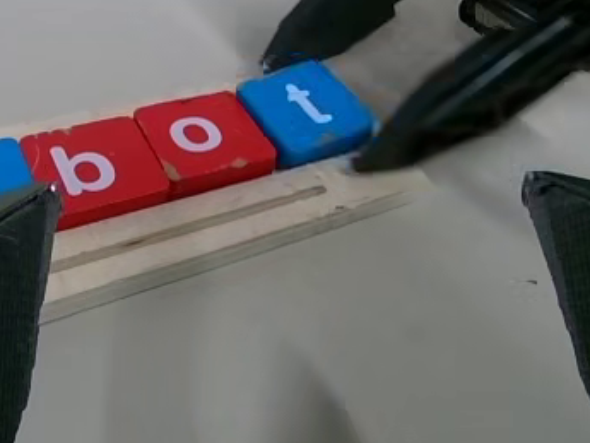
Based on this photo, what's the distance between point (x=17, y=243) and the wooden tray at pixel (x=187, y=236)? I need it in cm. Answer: 8.1 cm
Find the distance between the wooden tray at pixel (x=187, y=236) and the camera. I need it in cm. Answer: 16.4 cm
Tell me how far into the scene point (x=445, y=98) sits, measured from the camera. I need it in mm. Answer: 184 mm
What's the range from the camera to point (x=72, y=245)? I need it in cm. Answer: 15.4 cm
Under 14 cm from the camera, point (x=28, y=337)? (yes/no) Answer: yes
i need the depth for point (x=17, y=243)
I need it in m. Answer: 0.084 m
